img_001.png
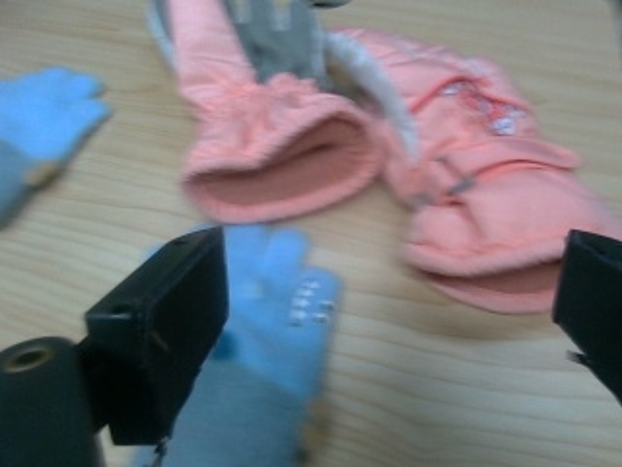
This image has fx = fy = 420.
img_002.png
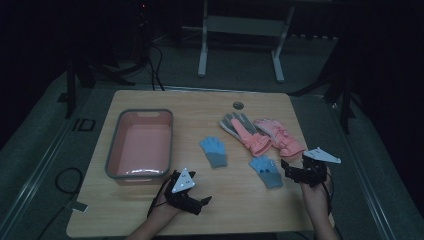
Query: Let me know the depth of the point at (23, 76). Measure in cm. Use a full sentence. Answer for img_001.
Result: The point at (23, 76) is at a depth of 30.7 cm.
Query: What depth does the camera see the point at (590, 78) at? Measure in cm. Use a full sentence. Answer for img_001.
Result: The camera is separated from the point at (590, 78) by 28.4 cm.
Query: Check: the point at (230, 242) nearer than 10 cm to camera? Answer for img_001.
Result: No
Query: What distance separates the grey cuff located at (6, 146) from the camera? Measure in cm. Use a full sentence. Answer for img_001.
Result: Looking through the camera, the grey cuff located at (6, 146) is about 25.2 cm away.
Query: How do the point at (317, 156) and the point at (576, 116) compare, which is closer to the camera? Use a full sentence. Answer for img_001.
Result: Between the point at (317, 156) and the point at (576, 116), the one closer to the camera is the point at (317, 156).
